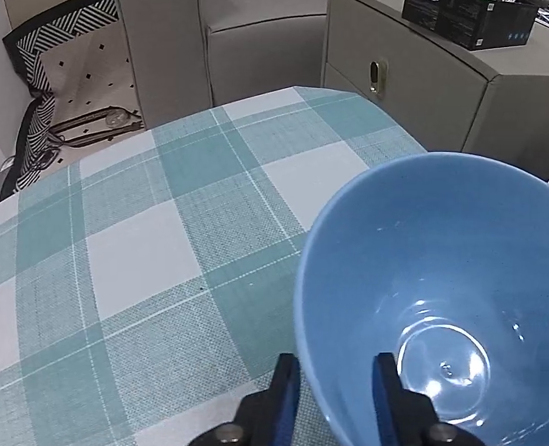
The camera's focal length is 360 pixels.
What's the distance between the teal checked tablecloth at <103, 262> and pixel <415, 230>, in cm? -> 21
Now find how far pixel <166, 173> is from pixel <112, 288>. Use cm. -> 11
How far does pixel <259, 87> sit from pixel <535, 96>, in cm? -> 70
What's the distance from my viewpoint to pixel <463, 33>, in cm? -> 35
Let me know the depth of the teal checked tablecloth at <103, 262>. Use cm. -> 24
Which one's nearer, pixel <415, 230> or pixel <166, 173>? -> pixel <415, 230>
